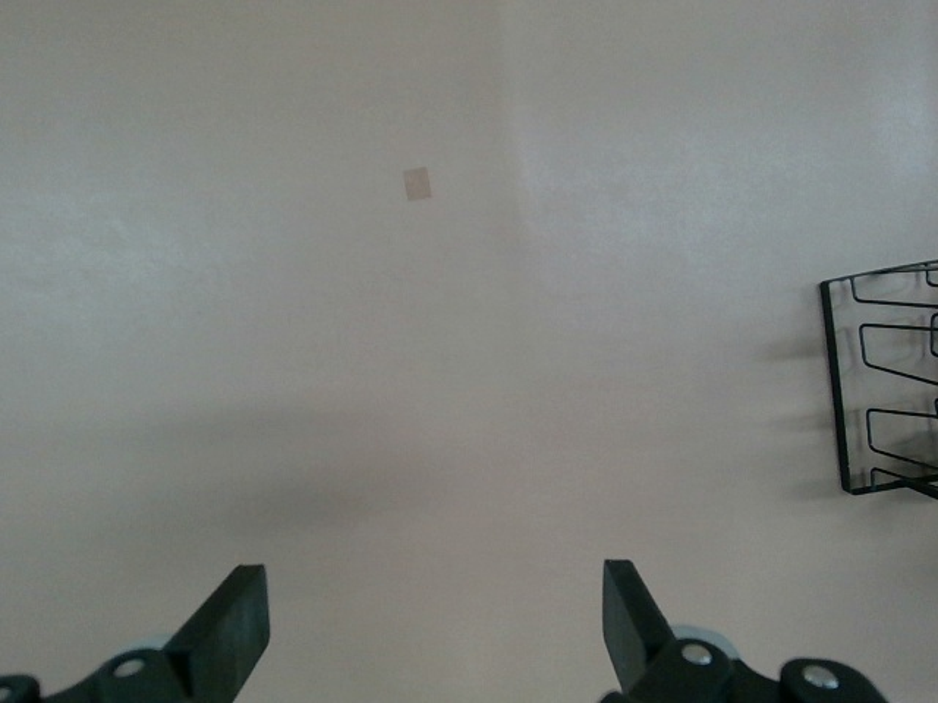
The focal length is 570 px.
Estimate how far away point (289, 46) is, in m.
0.54
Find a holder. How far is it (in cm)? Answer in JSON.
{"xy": [888, 381], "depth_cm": 58.1}
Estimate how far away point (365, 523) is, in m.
0.59
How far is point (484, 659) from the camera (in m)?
0.61
